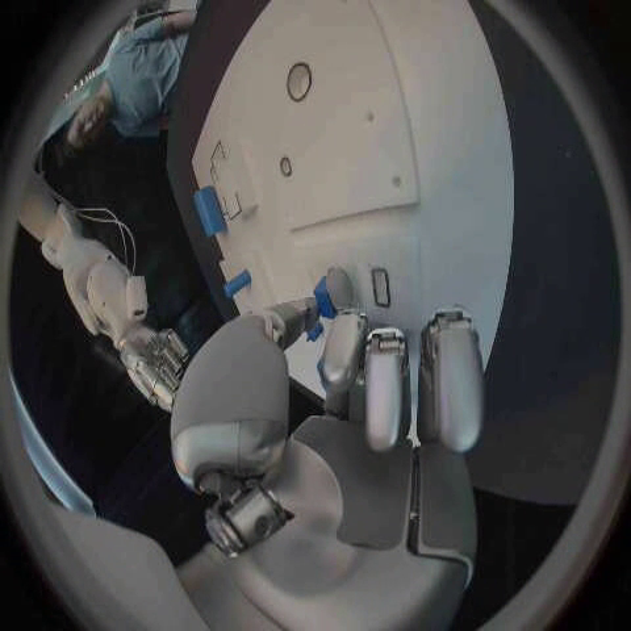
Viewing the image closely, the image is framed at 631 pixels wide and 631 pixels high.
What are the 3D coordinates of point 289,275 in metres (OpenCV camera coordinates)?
(-0.031, -0.033, 0.182)

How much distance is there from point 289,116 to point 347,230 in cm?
8.0

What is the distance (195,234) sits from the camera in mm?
374

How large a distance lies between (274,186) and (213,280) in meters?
0.365

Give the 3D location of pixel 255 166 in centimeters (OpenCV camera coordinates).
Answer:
(-6.0, -11.2, 13.9)

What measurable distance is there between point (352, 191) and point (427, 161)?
0.045 metres

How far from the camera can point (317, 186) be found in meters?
0.108

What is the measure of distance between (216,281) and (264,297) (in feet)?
0.838

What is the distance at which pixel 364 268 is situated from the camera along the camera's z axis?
0.387ft

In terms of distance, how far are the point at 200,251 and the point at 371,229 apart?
0.459 m

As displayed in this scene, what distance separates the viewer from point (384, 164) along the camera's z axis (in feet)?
0.255

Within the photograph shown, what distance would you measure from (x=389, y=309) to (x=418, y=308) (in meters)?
0.020

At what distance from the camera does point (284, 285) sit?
197 millimetres

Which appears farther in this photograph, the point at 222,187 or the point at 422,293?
the point at 222,187

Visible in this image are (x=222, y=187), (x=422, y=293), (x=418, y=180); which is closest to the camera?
(x=418, y=180)

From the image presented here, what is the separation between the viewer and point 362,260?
117 mm

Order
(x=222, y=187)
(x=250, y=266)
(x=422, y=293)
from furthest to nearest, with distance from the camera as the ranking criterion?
(x=250, y=266), (x=222, y=187), (x=422, y=293)

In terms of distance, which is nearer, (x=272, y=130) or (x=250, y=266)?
(x=272, y=130)

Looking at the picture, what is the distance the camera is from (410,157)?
0.225ft

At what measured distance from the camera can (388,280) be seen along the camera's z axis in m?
0.110

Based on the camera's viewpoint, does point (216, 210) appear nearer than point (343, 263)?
No

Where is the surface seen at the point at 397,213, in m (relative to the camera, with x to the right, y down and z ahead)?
(0.045, -0.047, 0.091)

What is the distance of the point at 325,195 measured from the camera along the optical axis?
0.355ft
